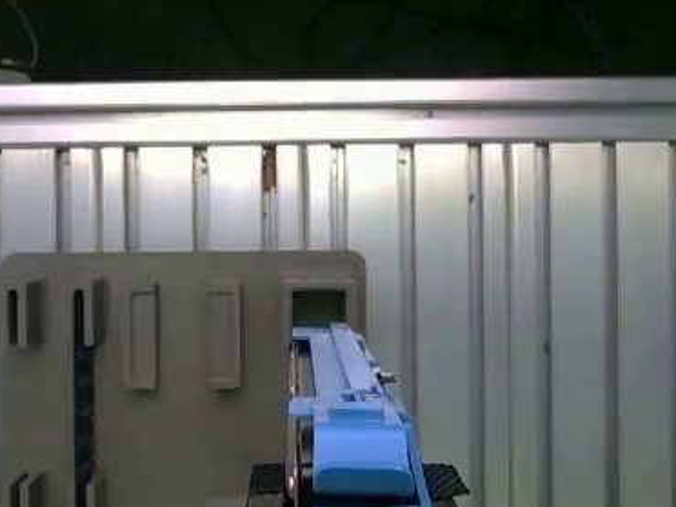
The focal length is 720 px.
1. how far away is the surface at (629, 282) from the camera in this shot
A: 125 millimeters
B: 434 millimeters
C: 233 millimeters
B
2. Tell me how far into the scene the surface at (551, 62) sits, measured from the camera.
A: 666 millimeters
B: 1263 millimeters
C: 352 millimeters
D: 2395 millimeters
B
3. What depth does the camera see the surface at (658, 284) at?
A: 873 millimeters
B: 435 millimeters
B
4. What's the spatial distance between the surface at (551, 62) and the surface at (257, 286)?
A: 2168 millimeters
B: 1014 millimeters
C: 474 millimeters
B
